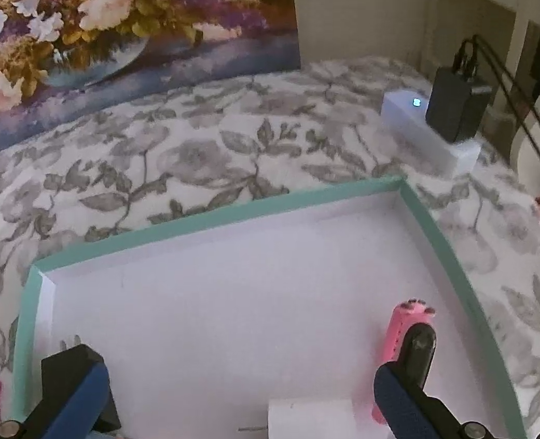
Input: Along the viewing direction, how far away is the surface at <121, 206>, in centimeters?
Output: 26.3 centimeters.
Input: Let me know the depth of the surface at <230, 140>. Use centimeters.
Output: 31.4 centimeters.
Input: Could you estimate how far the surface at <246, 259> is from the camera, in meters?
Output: 0.218 meters.
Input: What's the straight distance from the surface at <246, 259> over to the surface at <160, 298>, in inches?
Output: 2.6 inches.
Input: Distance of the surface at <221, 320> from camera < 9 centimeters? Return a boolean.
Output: False
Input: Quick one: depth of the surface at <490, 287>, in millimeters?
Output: 198 millimeters.
